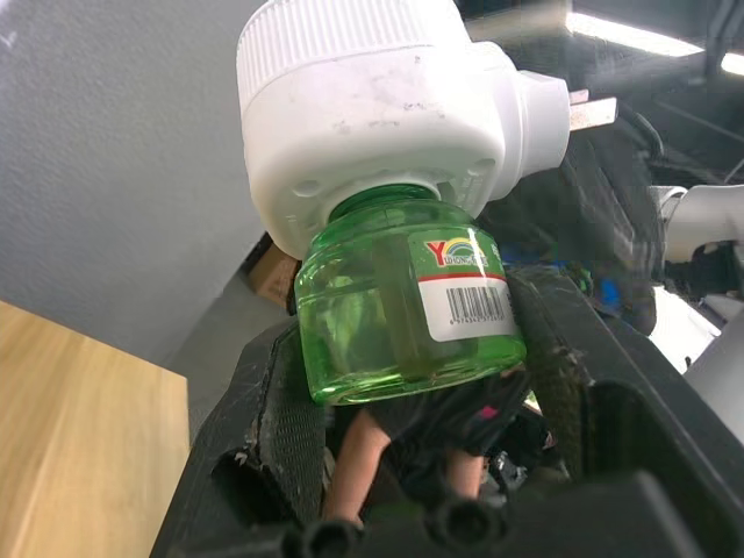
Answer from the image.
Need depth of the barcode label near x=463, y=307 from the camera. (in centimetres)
8
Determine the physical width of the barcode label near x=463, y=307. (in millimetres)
10
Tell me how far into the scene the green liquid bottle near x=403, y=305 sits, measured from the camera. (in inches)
3
